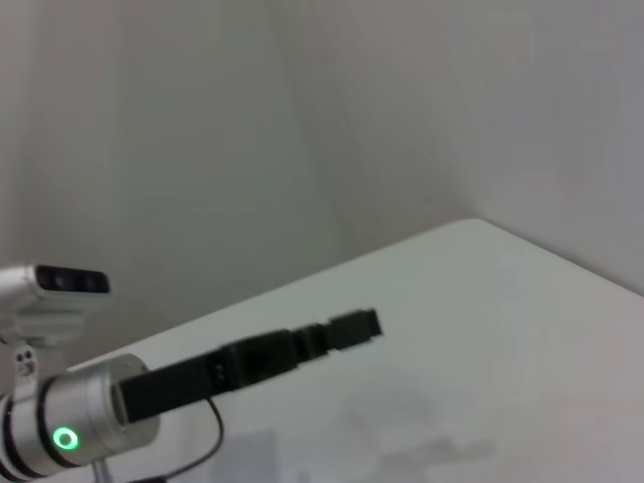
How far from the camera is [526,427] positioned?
1.482 ft

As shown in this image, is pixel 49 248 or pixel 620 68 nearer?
pixel 620 68

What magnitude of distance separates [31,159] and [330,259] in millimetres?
466

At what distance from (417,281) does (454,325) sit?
10.9cm

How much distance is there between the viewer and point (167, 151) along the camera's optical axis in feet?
2.906

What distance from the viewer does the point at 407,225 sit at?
89.6 centimetres

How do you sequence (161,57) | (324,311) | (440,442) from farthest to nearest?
(161,57) > (324,311) > (440,442)

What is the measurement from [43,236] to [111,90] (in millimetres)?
233

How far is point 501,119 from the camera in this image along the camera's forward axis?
2.113 ft

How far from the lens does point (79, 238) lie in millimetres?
896

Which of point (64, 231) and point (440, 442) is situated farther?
point (64, 231)

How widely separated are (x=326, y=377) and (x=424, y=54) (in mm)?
393

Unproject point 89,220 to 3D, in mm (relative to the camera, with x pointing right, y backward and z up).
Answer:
(-347, -889, 32)

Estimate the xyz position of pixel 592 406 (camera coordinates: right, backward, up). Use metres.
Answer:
(0.194, -0.452, -0.120)

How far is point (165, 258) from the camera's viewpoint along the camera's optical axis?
0.942 meters

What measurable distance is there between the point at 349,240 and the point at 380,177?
0.146m

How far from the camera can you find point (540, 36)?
0.552 meters

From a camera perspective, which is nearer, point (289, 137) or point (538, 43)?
point (538, 43)

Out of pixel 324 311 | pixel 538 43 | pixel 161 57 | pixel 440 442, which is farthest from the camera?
pixel 161 57

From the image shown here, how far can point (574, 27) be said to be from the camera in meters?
0.513

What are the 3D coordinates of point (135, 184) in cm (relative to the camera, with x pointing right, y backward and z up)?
(-28.1, -89.0, 8.5)

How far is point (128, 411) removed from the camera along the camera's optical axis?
34.1 centimetres

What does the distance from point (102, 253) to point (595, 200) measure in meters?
0.679
